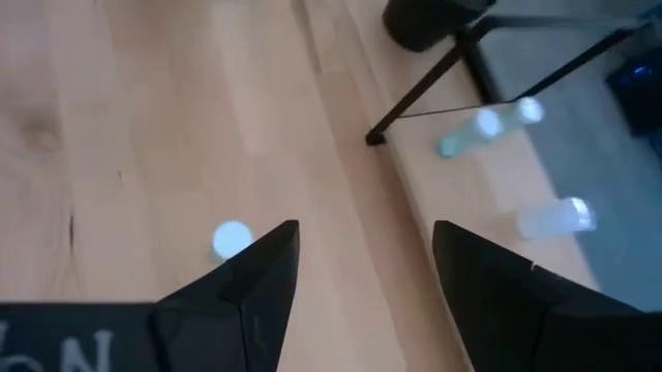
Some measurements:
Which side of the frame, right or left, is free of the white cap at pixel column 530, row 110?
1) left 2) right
1) left
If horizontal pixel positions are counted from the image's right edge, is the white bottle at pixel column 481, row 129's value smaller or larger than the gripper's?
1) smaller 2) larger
1) smaller
